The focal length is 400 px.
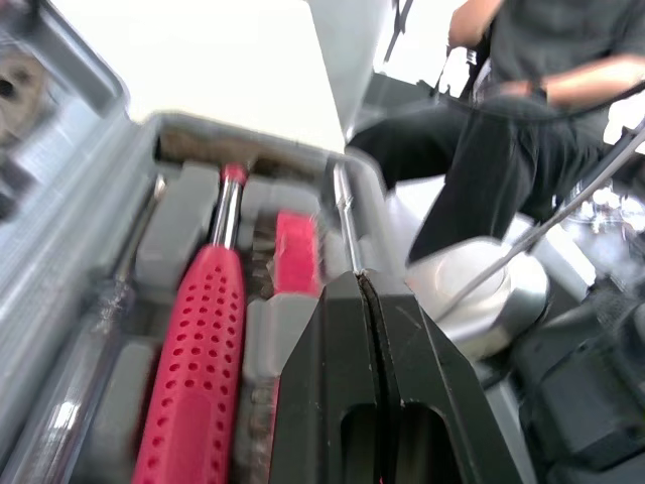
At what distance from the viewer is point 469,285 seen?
12.24 inches

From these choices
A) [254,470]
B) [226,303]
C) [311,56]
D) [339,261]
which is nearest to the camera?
[254,470]

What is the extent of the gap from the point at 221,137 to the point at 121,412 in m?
0.14

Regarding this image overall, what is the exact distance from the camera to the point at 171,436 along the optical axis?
9.7 cm

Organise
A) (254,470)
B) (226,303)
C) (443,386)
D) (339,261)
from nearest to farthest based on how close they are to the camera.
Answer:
(443,386), (254,470), (226,303), (339,261)

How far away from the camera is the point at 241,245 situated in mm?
158

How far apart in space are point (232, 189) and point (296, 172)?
0.137 feet

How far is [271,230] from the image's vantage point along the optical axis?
0.544 ft

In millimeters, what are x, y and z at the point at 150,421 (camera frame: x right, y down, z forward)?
(-43, 45, 99)

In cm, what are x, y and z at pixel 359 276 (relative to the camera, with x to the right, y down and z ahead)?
(0.8, 0.8, 9.2)

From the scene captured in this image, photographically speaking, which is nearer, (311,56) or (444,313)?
(444,313)

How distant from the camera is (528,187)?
79.0cm

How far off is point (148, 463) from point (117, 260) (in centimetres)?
6.7

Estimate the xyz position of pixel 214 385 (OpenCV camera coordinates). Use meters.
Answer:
(-0.031, 0.039, 0.110)

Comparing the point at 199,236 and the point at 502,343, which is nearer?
the point at 199,236

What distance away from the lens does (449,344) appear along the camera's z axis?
6.8 centimetres

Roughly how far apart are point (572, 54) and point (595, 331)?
93.2 cm

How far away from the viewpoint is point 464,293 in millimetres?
314

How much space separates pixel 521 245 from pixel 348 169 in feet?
0.53

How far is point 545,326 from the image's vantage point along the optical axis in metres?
0.29

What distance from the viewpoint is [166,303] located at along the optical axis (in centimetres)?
12.9

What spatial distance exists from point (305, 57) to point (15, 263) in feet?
1.19

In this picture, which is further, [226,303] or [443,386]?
[226,303]
